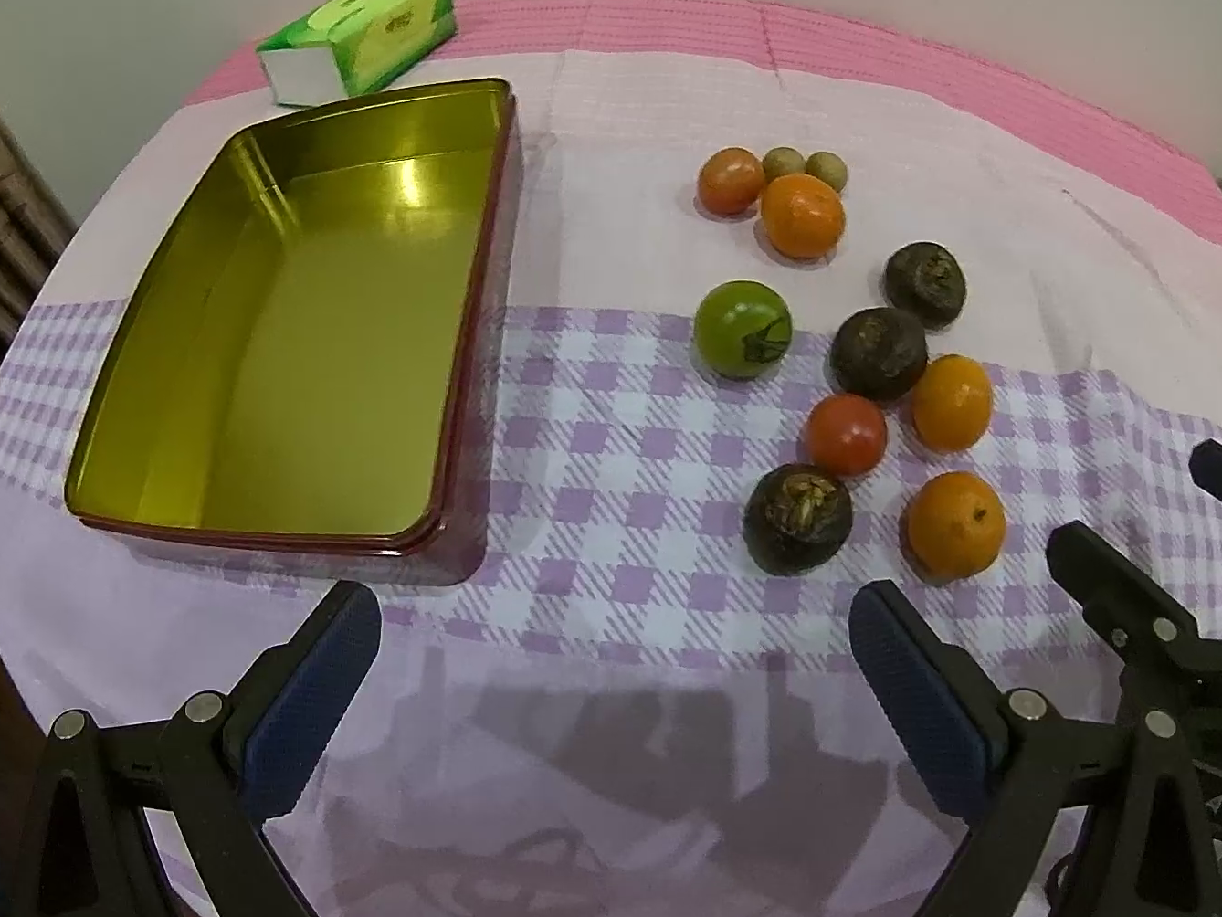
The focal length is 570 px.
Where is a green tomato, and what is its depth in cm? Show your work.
Location: (742, 319)
Endpoints: (694, 329), (792, 329)
Apparent size = 792 − 694 = 98 px
Real size ≈ 3.7 cm
Depth = focal length × real size / apparent size = 570 × 3.7 / 98 = 21.5 cm
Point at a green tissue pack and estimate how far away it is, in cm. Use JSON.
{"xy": [356, 43], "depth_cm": 29.3}
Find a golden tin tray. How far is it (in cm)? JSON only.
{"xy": [296, 381], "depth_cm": 22.1}
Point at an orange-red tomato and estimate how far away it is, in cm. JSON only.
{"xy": [732, 179], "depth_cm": 24.6}
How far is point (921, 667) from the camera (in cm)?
7.6
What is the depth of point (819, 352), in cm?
22.8
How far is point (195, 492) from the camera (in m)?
0.196
